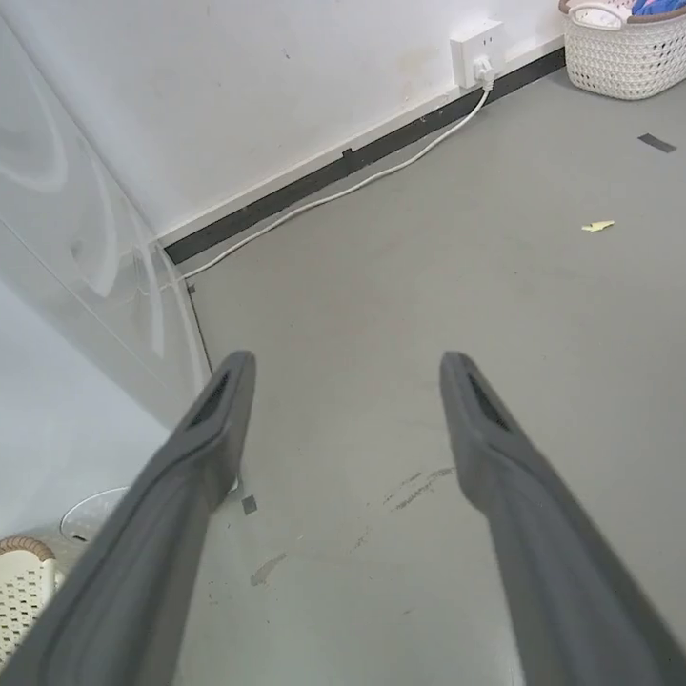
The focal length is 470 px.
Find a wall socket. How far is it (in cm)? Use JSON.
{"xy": [477, 41], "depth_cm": 83.9}
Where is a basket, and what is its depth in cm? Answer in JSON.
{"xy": [630, 58], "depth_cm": 76.2}
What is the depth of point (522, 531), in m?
0.071
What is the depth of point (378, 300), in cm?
70.9
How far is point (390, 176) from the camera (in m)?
0.896
